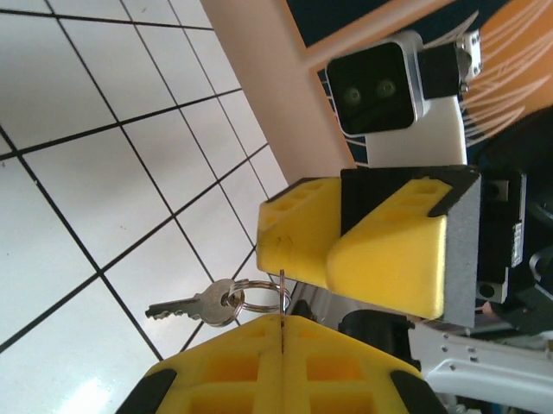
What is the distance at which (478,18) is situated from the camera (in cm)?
49.0

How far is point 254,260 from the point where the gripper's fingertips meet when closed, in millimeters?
353

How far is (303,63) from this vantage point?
1.889ft

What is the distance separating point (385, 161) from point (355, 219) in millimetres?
37

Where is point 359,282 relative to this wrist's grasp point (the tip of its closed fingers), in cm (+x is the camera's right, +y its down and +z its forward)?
(2.5, -1.1, 1.4)

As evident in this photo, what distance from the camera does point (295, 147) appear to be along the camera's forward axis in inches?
24.93

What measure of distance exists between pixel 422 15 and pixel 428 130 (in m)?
0.45

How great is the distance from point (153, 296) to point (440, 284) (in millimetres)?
247

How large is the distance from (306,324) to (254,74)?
57.9 centimetres

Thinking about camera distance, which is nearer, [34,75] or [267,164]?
[34,75]

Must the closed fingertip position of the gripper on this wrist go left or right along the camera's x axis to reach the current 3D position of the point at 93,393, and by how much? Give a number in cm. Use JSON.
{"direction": "left", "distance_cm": 12.2}

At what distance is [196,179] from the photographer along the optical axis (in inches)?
15.34

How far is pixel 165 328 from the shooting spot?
0.957 ft

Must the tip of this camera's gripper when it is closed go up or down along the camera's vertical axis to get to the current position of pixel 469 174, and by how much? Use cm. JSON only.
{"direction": "up", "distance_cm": 4.8}

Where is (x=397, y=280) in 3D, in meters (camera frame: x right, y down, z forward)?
(0.038, 0.022, 0.106)

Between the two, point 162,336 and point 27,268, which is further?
point 162,336

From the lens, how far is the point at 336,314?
61.7cm

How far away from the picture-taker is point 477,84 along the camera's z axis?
0.52m

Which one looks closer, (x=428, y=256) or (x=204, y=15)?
(x=428, y=256)

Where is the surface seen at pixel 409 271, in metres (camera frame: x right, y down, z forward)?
(0.042, 0.019, 0.106)

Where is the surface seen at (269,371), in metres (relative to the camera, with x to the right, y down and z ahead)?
(-0.001, 0.030, 0.064)

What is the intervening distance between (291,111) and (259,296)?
340mm

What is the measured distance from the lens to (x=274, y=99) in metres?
0.61

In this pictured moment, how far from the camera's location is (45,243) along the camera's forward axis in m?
0.23

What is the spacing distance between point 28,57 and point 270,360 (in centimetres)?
30.4

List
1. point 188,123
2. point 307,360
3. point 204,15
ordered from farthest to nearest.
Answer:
point 204,15
point 188,123
point 307,360

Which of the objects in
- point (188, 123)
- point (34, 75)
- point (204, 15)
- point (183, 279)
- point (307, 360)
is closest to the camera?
point (307, 360)
